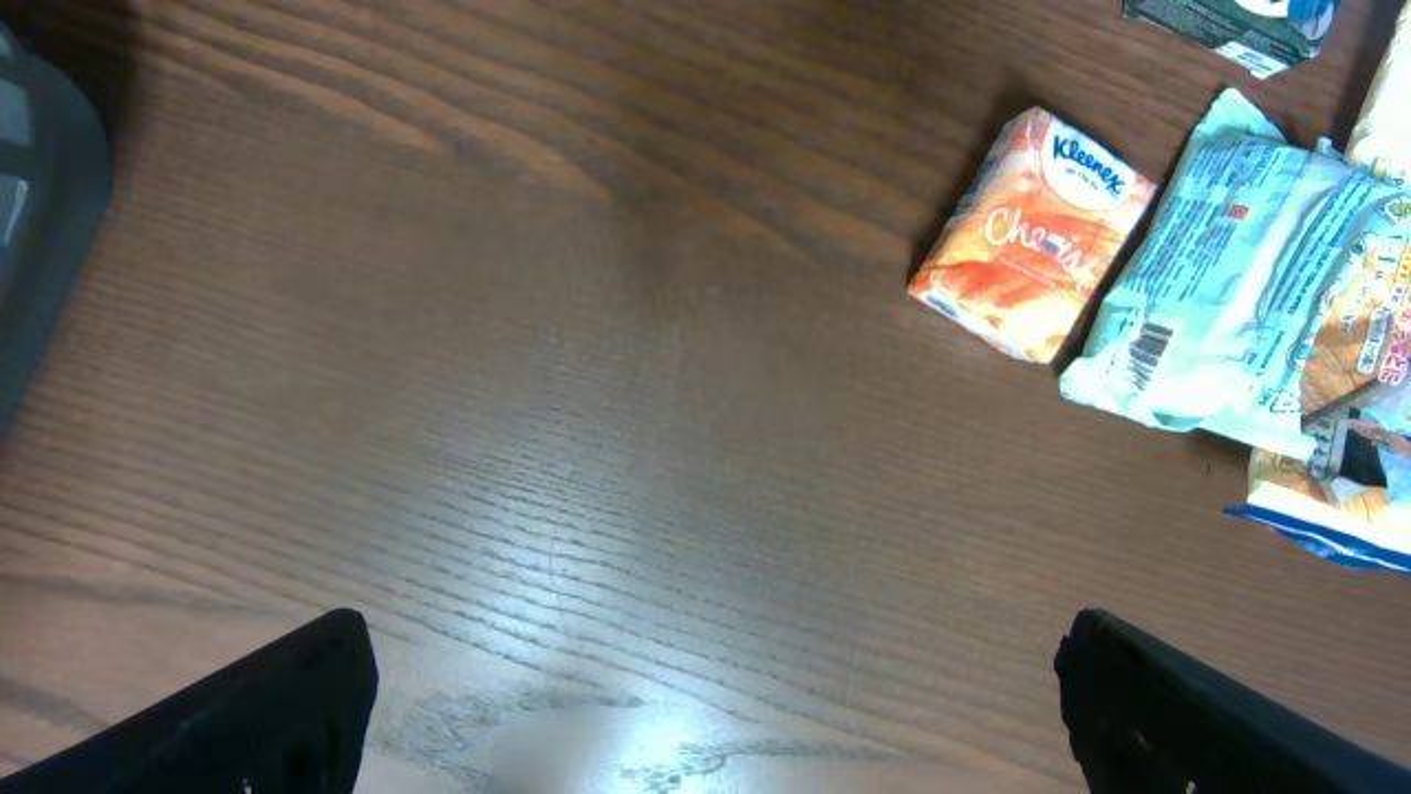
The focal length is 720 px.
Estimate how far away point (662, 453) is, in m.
0.270
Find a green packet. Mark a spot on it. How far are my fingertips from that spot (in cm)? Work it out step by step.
Where the fingertips would meet: at (702, 652), depth ≈ 9.5 cm
Green packet: at (1198, 351), depth ≈ 24.4 cm
Ahead = object depth - fingertip depth = 24.4 - 9.5 = 14.9 cm
Right of the fingertips ≈ 16.9 cm
Down from the fingertips ≈ -5.0 cm
Straight-line distance = sqrt(ahead^2 + right^2 + down^2) = sqrt(14.9^2 + 16.9^2 + (-5.0)^2) = 23.1 cm
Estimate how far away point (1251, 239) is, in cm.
24.1
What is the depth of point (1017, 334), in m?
0.248
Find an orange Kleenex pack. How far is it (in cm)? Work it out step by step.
Position in the image: (1054, 199)
Edges: (975, 331), (1091, 141)
Apparent span = sqrt((1091 - 975)^2 + (331 - 141)^2) = 223 px
Real span ≈ 7.4 cm
Depth = focal length * real span / apparent span = 720 * 7.4 / 223 = 23.9 cm
